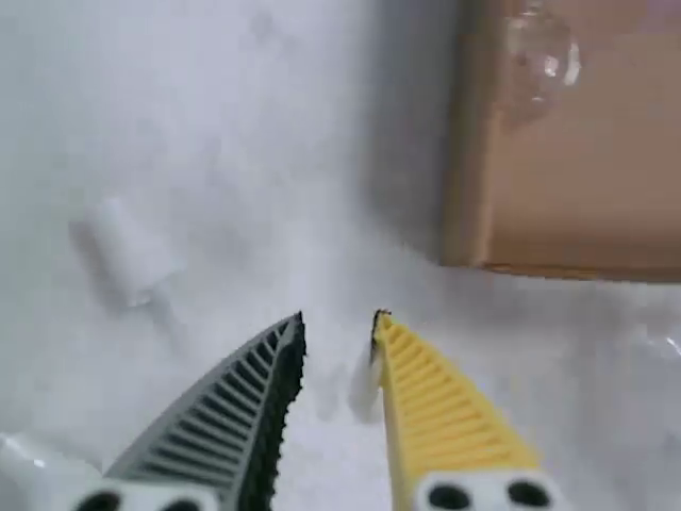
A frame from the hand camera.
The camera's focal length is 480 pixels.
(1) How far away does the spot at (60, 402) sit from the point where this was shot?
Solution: In camera coordinates, the spot at (60, 402) has a depth of 18.2 centimetres.
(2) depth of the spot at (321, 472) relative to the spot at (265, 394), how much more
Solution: The spot at (321, 472) is farther from the camera than the spot at (265, 394) by 8.6 centimetres.
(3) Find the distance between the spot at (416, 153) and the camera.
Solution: The distance between the camera and the spot at (416, 153) comes out to 17.9 centimetres.
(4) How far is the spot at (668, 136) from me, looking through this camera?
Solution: The spot at (668, 136) is at a depth of 17.9 centimetres.
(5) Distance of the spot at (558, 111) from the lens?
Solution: The photo places the spot at (558, 111) at a depth of 17.8 centimetres.
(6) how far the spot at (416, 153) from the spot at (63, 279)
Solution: The direct distance between the spot at (416, 153) and the spot at (63, 279) works out to 13.9 centimetres.
